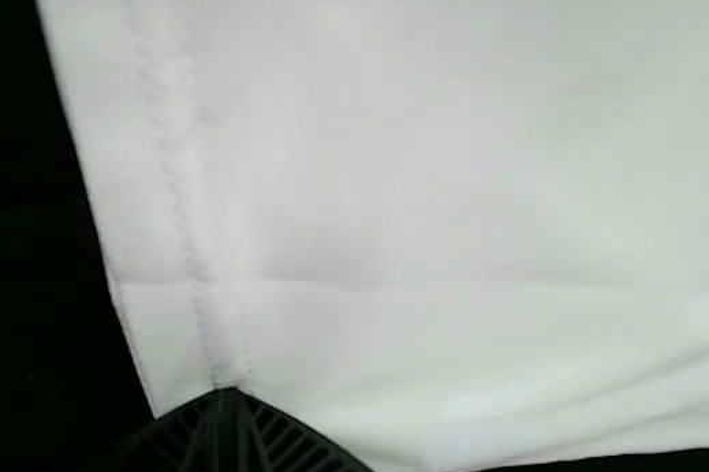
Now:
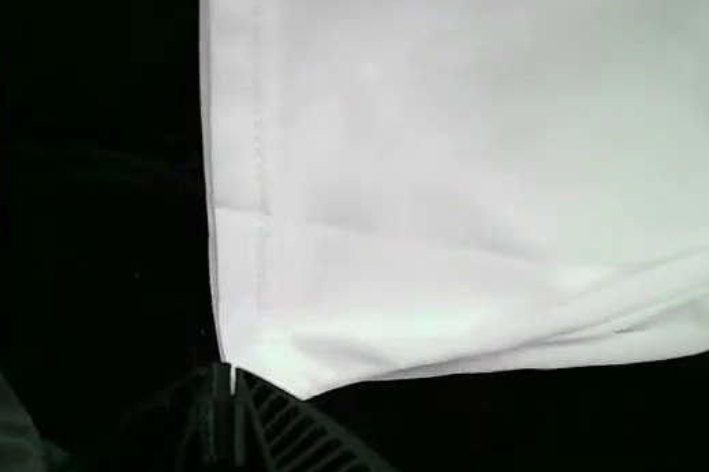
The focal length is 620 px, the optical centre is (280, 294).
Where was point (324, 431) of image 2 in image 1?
on the gripper
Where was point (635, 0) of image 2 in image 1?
out of view
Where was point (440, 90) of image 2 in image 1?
out of view
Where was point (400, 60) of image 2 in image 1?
out of view
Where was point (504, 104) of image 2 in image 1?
out of view
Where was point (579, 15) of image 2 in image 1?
out of view
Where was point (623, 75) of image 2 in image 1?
out of view
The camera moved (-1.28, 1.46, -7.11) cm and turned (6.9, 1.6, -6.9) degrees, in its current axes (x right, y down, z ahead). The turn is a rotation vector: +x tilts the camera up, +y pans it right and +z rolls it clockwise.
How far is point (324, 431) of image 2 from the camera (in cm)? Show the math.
Match in image 1: it moves with the camera, so can't triangulate
Estimated depth ≈ 10.8 cm
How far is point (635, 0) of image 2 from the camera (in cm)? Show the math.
Match in image 1: out of view, so can't triangulate
Estimated depth ≈ 16.8 cm
